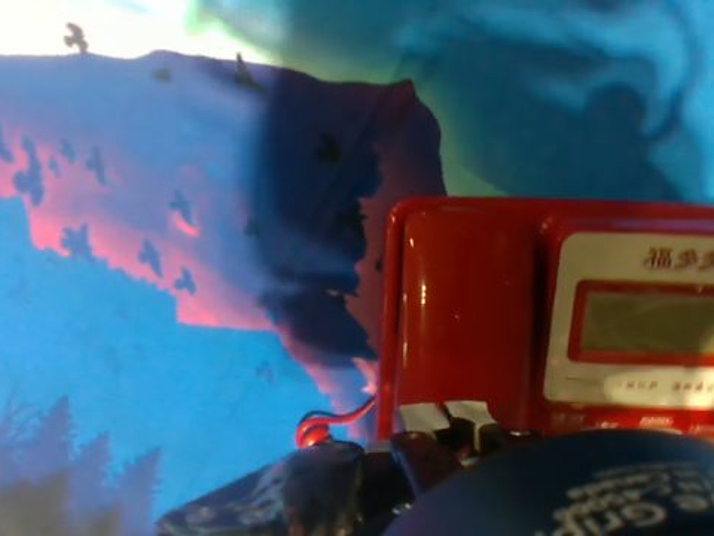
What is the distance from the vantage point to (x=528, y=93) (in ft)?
1.054

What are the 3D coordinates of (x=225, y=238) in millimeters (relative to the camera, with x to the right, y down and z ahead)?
(-62, -14, 314)

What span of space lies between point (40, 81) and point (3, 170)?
0.148 ft

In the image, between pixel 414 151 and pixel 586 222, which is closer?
pixel 586 222

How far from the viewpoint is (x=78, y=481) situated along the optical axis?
0.309 m

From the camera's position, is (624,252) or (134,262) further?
(134,262)

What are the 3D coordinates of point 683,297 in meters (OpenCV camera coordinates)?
(0.123, 0.011, 0.261)

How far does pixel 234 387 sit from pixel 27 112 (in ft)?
0.528

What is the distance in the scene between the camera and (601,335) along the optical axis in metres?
0.263

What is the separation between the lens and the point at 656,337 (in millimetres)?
264

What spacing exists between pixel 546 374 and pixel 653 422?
0.155 feet

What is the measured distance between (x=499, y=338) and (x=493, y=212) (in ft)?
0.158

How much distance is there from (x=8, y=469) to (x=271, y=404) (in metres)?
0.126

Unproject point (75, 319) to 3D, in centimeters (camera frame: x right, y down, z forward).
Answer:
(-13.2, 2.4, 31.0)

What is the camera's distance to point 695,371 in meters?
0.267

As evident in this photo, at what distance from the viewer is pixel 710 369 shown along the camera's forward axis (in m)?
0.267

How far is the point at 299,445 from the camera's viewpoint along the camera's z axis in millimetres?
308

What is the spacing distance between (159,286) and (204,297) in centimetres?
2.1

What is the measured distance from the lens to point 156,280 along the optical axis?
1.024 feet

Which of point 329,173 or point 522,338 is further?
point 329,173

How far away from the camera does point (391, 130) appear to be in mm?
318
